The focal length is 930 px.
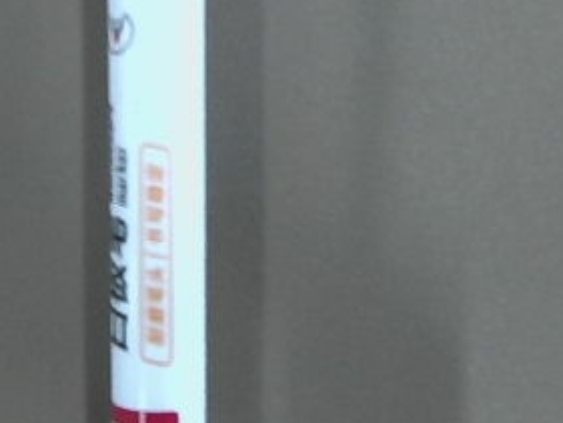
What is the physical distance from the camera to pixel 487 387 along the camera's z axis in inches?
6.49

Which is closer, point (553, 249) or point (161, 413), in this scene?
point (161, 413)

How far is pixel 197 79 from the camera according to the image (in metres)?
0.142

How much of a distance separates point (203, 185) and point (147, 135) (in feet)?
0.041

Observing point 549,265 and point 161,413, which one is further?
point 549,265

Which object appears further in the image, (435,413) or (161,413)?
(435,413)

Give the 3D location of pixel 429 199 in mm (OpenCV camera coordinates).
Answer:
(25, -2, 161)

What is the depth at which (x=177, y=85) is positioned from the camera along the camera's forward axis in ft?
0.459

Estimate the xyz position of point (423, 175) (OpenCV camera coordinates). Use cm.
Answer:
(2.4, -0.6, 16.0)

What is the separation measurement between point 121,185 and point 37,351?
0.033 m

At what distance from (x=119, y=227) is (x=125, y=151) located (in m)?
0.012

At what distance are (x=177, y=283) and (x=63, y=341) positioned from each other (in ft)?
0.083

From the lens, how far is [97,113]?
0.151m

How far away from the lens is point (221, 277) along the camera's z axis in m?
0.156

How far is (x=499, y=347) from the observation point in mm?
165

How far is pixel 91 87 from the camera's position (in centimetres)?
15.0

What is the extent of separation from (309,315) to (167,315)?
0.092ft

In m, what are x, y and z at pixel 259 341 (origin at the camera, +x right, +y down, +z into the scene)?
(-0.004, 0.022, 0.158)

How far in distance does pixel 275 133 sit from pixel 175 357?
41 millimetres

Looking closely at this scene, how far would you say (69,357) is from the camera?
15.3 centimetres

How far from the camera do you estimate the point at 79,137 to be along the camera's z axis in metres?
0.151
